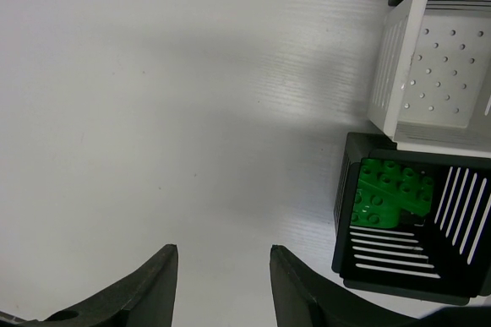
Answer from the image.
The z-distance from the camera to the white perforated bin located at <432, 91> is 25 centimeters.
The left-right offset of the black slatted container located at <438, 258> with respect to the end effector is 15 centimeters to the right.
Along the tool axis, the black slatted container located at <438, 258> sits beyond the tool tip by 4 centimeters.
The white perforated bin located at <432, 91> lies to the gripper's right.
